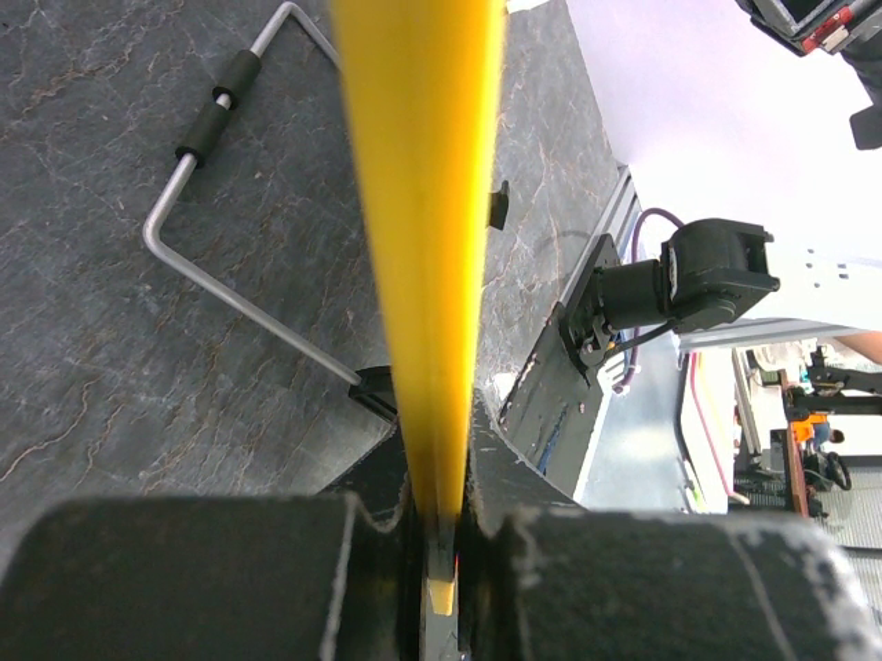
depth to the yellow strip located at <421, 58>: 3.7 cm.
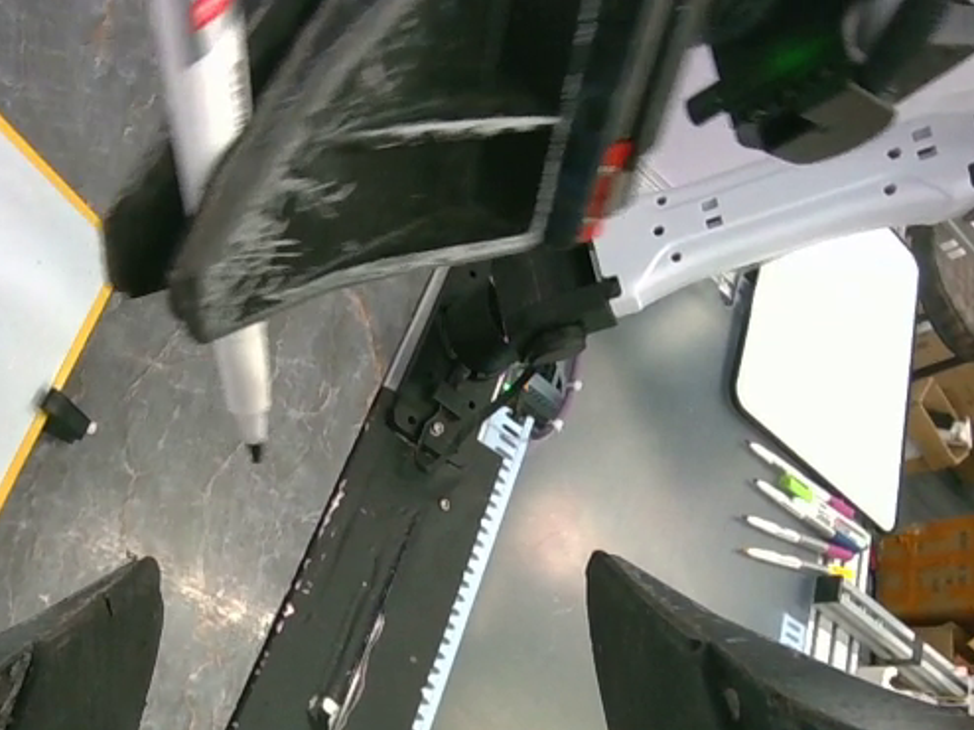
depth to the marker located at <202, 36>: 9.9 cm.
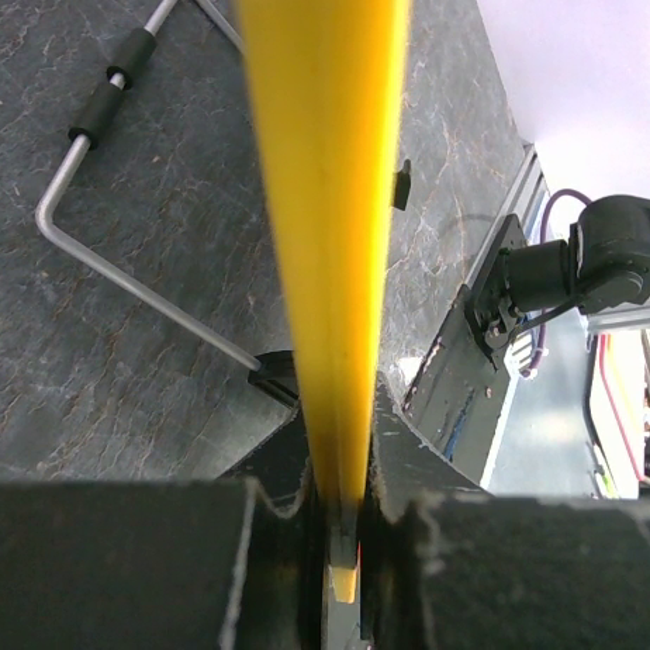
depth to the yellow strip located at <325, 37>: 3.7 cm.
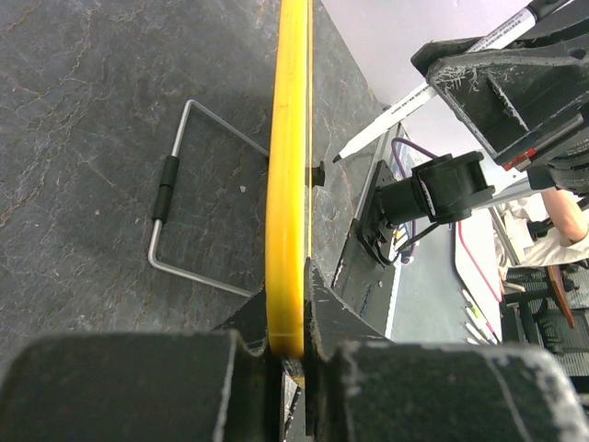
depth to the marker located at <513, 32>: 18.8 cm.
